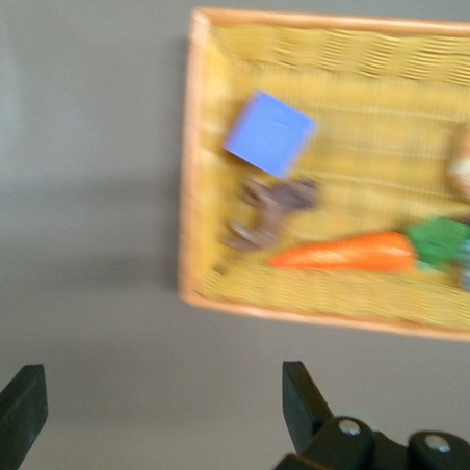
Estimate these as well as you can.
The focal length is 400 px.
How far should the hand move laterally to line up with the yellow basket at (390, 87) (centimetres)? 21.8 to the right
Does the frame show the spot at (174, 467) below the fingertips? yes
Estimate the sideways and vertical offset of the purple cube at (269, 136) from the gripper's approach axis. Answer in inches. 3.3 to the right and 4.5 up
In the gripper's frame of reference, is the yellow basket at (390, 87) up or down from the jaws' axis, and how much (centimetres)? 16.9 up
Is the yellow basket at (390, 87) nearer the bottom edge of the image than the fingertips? no
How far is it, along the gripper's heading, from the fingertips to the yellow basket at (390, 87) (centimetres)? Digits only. 26.9
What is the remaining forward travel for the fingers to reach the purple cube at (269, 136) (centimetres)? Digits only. 22.4
